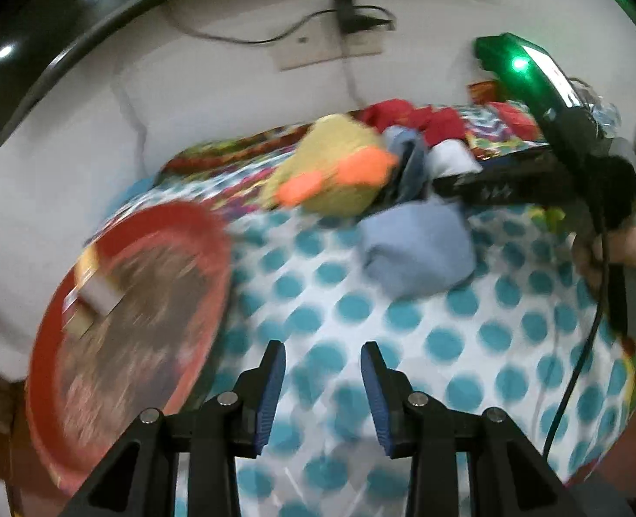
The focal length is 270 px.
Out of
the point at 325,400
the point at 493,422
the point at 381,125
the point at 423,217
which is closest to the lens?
the point at 493,422

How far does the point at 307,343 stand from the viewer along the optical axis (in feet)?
0.55

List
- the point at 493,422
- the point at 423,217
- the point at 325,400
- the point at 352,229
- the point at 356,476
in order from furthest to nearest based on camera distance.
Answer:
the point at 352,229
the point at 423,217
the point at 325,400
the point at 356,476
the point at 493,422

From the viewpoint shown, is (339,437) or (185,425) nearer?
(185,425)

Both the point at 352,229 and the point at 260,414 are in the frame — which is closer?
the point at 260,414

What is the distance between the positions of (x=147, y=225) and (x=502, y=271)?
15.57 inches

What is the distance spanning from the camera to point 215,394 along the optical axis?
0.15 metres

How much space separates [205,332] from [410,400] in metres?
0.12

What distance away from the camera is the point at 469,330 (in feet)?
0.48

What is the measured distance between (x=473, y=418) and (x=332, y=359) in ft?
0.35

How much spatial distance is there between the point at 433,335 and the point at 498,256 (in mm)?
91

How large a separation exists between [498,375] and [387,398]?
10.7cm

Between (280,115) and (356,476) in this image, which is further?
(280,115)

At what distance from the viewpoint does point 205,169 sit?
405 millimetres

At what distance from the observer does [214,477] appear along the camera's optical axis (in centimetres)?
4.0

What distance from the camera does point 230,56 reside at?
1.005 ft

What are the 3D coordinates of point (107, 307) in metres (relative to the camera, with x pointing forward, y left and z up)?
(0.227, 0.239, -0.051)

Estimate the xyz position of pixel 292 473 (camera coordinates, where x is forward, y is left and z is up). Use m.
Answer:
(0.112, 0.015, -0.119)

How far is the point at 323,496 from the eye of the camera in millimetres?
100

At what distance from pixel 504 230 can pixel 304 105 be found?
35.7 cm

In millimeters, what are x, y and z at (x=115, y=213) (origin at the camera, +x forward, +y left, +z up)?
(354, 344, 83)

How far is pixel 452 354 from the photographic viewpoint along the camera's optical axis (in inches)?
5.50

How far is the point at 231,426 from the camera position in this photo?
6.1 centimetres
